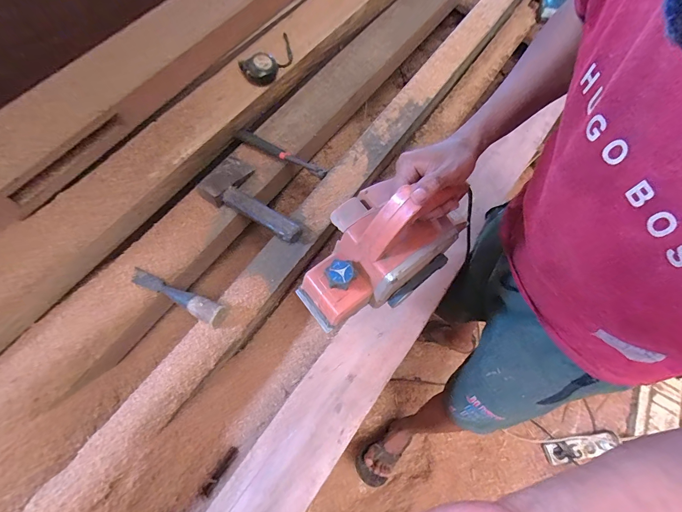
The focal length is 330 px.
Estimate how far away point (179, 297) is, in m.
0.556
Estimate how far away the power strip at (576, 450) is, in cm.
109.5
